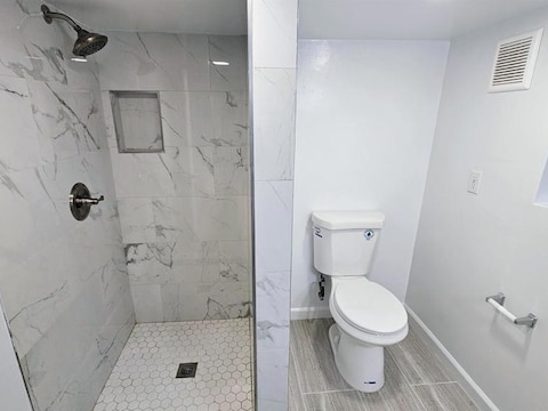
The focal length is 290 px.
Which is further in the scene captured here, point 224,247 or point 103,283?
point 224,247

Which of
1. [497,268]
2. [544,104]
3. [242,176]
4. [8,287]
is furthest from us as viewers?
[242,176]

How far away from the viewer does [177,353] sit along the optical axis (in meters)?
1.83

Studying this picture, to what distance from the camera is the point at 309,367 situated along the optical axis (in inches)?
68.9

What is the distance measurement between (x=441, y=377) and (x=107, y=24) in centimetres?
263

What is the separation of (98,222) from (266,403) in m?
1.27

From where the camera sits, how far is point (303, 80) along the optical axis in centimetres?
170

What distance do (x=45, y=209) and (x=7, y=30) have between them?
2.10ft

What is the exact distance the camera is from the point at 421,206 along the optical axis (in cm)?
197

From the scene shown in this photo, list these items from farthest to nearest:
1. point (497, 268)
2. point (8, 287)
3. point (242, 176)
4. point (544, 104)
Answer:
point (242, 176) > point (497, 268) > point (544, 104) > point (8, 287)

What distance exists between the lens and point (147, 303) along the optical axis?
2.01m

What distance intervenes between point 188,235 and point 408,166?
1516mm

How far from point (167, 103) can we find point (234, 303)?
143 centimetres

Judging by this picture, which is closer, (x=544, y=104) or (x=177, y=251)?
(x=544, y=104)

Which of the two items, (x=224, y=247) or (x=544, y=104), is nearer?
(x=544, y=104)

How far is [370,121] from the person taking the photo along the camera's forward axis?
5.91 ft

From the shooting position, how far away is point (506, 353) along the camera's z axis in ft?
4.43

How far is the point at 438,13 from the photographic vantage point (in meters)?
1.28

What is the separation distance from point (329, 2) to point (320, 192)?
1.03 metres

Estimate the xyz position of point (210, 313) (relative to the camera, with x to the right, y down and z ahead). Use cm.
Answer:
(-47, 80, 211)

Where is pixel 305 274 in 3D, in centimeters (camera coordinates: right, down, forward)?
(22, 50, 207)

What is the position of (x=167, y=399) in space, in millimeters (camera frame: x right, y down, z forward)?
(-579, 1046, 1536)

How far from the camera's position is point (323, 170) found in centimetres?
186
